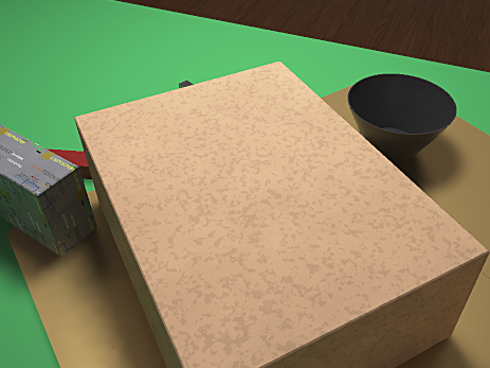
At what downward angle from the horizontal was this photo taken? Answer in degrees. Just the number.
43
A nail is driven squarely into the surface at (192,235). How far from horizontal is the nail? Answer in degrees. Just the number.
90
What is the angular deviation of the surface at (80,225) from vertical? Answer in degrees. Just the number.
0
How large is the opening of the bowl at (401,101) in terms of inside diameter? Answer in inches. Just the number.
3.5
